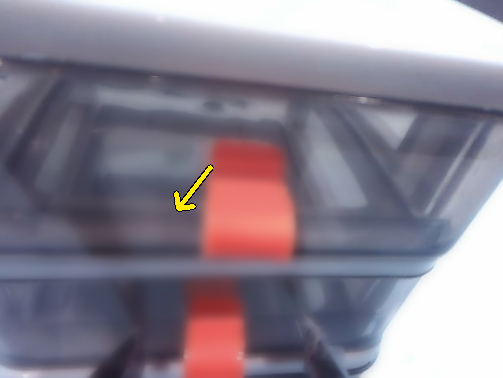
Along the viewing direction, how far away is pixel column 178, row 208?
10.6 centimeters
